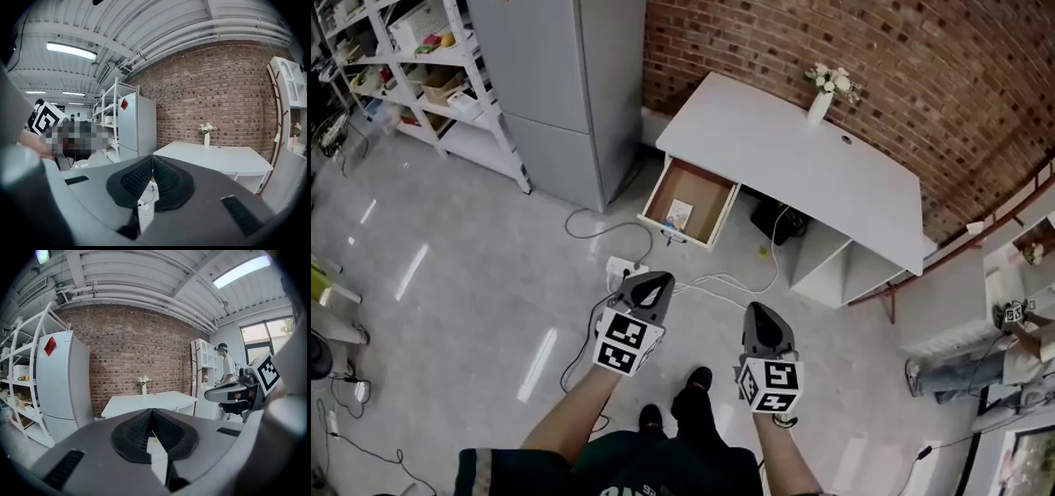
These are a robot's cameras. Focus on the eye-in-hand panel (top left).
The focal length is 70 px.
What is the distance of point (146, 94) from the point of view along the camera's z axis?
5.621 ft

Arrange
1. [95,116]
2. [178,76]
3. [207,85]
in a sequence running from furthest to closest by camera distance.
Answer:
[95,116] > [178,76] > [207,85]

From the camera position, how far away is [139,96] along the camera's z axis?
1063 millimetres

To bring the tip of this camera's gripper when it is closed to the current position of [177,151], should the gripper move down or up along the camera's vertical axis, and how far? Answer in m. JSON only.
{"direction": "down", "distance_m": 0.313}

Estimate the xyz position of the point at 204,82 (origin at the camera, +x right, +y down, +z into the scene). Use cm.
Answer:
(80.8, -62.6, 94.3)

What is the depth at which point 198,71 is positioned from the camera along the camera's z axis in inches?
38.43

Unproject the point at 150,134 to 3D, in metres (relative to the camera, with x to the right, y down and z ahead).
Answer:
(-0.063, 0.235, 1.290)

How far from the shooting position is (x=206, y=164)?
19.41 inches

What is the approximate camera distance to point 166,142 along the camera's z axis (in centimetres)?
139.4

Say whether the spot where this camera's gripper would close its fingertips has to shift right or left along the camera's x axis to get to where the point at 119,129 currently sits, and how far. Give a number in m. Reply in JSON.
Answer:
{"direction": "left", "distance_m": 0.618}

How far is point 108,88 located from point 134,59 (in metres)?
2.276

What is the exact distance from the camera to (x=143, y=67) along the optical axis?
1.772 meters

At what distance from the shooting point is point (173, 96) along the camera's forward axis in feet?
4.226

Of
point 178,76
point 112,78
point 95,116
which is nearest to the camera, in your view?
point 178,76

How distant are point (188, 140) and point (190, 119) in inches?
13.63

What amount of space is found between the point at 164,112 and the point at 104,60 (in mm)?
2432

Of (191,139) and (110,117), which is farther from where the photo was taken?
(110,117)

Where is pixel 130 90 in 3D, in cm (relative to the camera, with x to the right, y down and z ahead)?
(-58.3, -78.1, 170.8)

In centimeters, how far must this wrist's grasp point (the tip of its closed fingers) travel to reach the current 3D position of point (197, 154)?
85.2

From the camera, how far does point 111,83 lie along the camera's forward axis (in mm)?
2519

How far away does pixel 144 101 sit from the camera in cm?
116.2

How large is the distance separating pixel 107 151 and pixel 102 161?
0.356 metres

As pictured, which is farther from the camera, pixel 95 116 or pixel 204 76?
pixel 95 116

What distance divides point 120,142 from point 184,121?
3.916 feet

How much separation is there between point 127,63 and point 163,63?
3.118 feet

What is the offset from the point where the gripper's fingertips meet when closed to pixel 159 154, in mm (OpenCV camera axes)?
(65, 316, 683)

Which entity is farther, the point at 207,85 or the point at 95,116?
the point at 95,116
